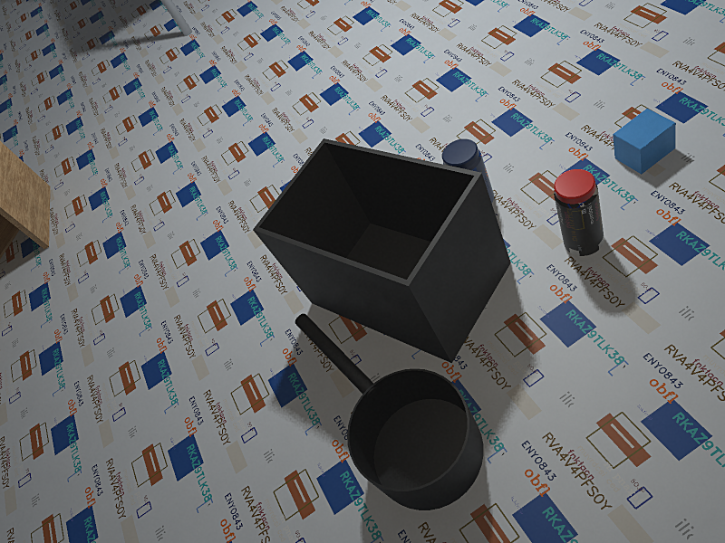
need distance the pot at <408, 431> to the jar at <579, 212>
Reply in plain English.
Answer: About 40.5 centimeters apart.
need distance the surface at <348, 178> to the box at <644, 140>
Reply in plain English.
Answer: About 48.6 centimeters apart.
need distance the surface at <273, 190> to the surface at <103, 326>
Reply in plain English.
Answer: About 45.5 centimeters apart.
need distance the surface at <474, 446> to the surface at <277, 178>
Reply in plain English.
Answer: About 78.3 centimeters apart.
need distance the surface at <396, 234> to the surface at <484, 175>
Reply in plain English.
Answer: About 19.7 centimeters apart.
Could you check if the pot at <408, 431> is closer to the camera than 41 centimeters?
Answer: no
Measured from the camera, is the jar at <579, 212> farther than the surface at <484, 175>?
Answer: no
